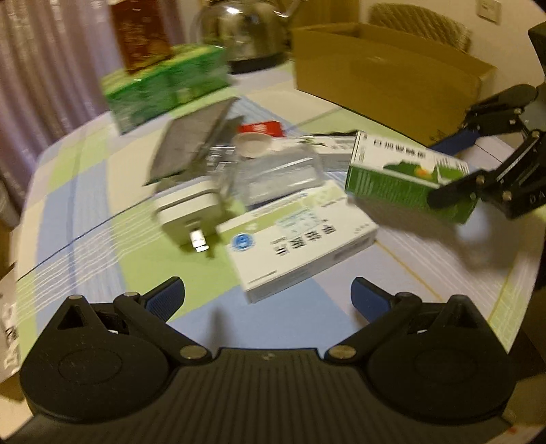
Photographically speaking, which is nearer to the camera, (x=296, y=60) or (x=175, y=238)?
(x=175, y=238)

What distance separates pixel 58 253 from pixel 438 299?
0.430 meters

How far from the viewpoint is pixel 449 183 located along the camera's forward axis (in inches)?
6.53

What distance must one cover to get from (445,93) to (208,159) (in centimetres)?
29.6

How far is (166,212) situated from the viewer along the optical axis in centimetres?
19.5

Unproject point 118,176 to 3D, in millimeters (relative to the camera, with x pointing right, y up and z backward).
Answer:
(-230, 64, -340)

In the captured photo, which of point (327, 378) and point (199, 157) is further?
point (199, 157)

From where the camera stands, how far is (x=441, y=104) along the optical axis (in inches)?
9.39

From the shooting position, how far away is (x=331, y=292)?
0.195 m

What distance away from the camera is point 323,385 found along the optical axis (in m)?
0.049

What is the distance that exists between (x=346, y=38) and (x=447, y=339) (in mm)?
363

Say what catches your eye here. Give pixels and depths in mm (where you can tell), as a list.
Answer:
- white plug adapter [187,214]: 194 mm
- clear plastic jar [273,170]
- open cardboard box [385,79]: 276 mm
- red packet [260,128]: 331 mm
- dark flat slab [191,146]: 268 mm
- white medicine box [297,235]: 207 mm

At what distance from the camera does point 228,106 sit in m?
0.346

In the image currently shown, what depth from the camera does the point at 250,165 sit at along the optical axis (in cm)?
28.0

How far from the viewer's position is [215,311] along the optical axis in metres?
0.194

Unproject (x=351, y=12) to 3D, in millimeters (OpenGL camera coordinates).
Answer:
(308, 773, -688)

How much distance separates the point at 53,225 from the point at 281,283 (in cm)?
35.2

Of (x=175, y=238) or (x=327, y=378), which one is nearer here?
(x=327, y=378)
